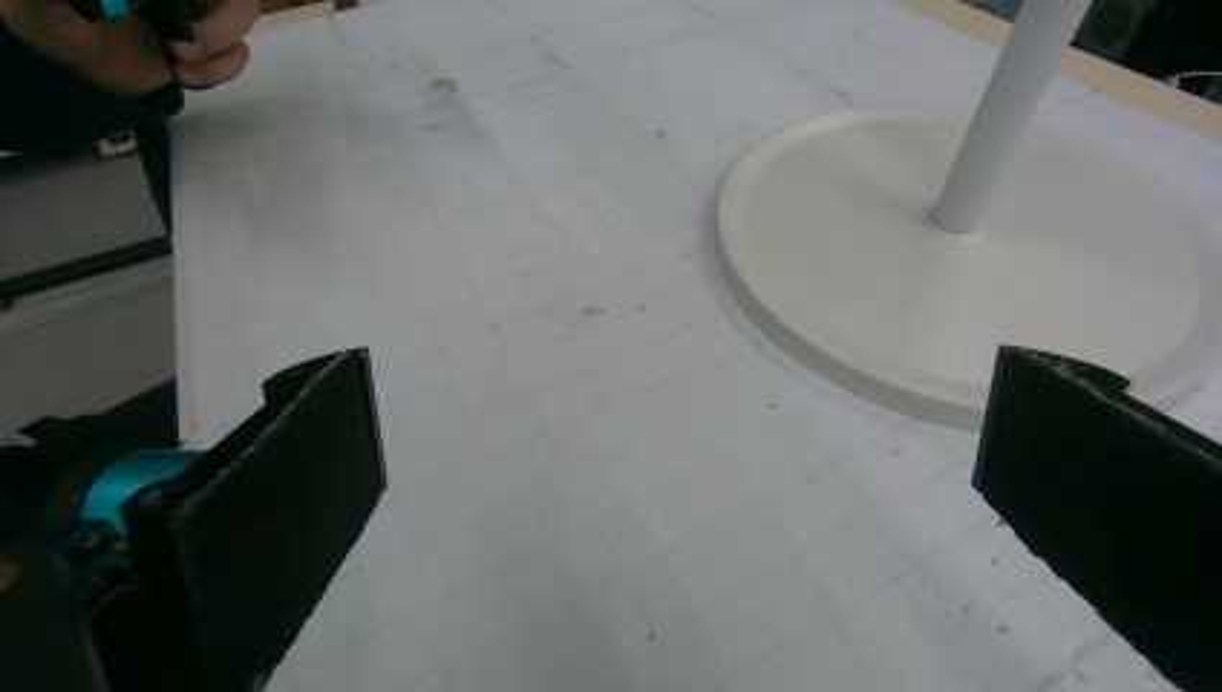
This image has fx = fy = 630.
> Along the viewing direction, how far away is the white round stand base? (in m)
It's about 0.262 m away.
